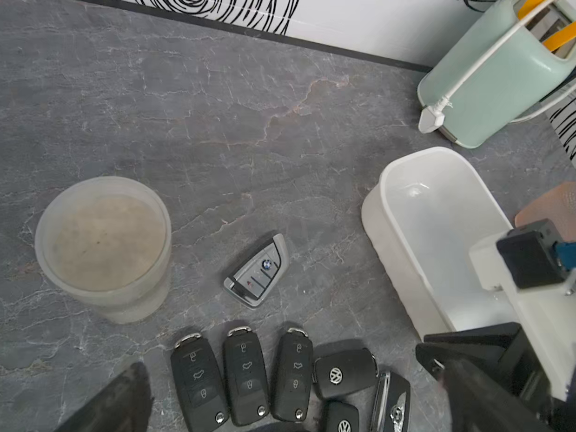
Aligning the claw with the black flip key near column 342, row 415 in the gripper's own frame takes 0.040 meters right and 0.197 meters down.
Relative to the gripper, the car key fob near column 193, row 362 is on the left.
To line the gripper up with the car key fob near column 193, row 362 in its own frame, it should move 0.083 meters left and 0.136 meters down.
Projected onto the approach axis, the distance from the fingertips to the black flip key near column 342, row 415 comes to 0.104 meters.
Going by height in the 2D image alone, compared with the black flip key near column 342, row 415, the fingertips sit higher.
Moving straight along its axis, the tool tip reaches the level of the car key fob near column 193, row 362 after 0.106 meters.
